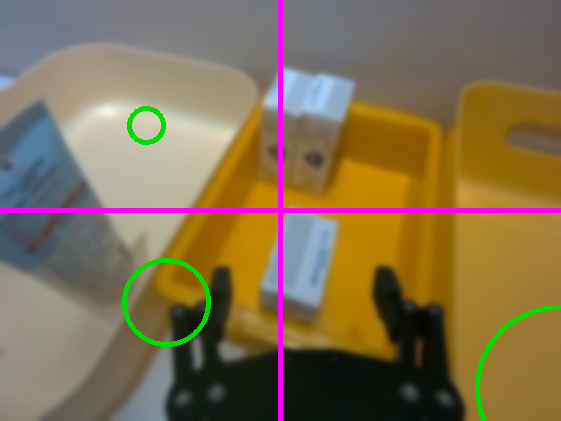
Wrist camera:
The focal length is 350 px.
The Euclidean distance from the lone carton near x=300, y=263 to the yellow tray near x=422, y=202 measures 14 cm.
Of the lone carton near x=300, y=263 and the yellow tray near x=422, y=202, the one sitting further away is the yellow tray.
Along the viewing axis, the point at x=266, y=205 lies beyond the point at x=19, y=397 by 10 cm.
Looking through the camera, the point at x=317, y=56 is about 33 cm away.
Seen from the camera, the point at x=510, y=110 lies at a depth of 31 cm.
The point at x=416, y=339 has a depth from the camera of 13 cm.
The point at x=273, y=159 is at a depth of 34 cm.
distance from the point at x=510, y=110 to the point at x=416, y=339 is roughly 27 cm
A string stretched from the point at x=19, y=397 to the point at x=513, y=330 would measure 40 cm.
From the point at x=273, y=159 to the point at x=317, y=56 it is 11 cm.
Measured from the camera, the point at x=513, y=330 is 29 cm away.
